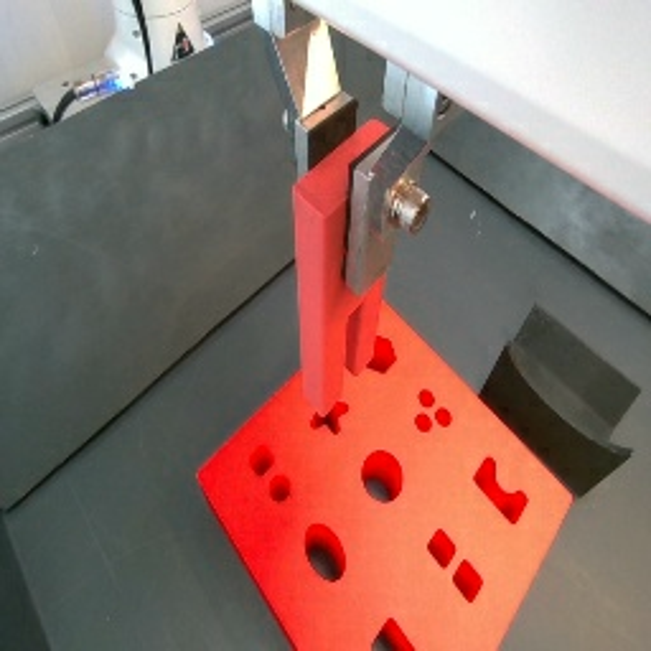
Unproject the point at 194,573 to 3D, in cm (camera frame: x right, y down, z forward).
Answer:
(-10.8, 16.1, 34.7)

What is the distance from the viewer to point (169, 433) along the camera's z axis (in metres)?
0.405

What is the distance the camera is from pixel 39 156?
37.3cm

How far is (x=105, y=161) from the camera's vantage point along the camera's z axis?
1.307ft

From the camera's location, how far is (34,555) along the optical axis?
348mm

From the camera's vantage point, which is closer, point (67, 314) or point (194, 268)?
point (67, 314)

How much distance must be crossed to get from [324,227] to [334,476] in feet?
0.800

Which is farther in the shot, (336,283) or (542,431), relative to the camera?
(542,431)

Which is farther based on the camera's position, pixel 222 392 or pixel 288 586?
pixel 222 392

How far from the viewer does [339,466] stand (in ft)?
1.126

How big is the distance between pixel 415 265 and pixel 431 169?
0.167 metres

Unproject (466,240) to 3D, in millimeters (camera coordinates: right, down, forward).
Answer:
(207, -92, 552)

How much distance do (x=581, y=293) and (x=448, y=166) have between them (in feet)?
0.779

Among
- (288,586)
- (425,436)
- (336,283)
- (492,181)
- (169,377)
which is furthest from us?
(492,181)

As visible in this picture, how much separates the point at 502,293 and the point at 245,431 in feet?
1.156

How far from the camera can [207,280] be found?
17.83 inches

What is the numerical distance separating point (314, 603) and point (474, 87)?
11.51 inches

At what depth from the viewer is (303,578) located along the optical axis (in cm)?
30.2

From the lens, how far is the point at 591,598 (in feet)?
1.138

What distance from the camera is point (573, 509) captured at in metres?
0.382

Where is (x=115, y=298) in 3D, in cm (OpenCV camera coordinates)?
(-20.4, -2.2, 40.0)

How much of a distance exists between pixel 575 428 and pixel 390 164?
0.343 m

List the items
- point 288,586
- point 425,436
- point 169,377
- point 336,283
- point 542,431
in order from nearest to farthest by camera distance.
point 336,283
point 288,586
point 425,436
point 542,431
point 169,377
